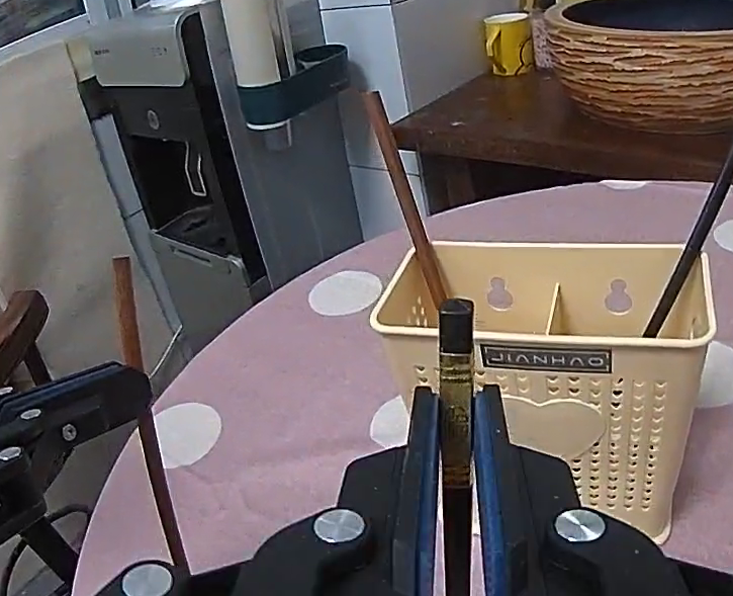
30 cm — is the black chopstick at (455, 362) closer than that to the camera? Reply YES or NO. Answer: YES
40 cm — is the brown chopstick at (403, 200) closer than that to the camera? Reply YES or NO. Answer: YES
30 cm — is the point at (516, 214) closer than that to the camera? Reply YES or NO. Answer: NO
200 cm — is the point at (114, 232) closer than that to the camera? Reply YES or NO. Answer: YES
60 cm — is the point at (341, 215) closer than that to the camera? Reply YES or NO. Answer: NO
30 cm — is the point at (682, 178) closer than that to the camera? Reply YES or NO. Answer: NO
